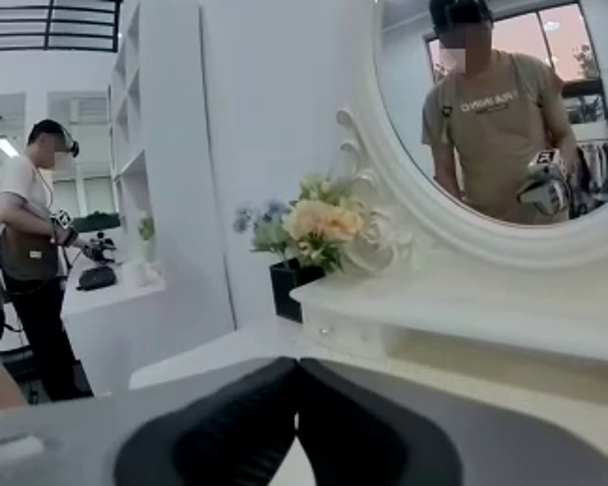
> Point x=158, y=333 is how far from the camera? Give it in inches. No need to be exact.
38
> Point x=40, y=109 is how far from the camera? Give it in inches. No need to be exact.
81
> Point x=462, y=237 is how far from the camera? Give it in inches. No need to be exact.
15
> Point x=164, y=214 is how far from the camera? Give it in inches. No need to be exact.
37
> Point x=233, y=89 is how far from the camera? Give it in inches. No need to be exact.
33
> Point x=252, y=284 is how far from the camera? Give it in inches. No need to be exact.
39
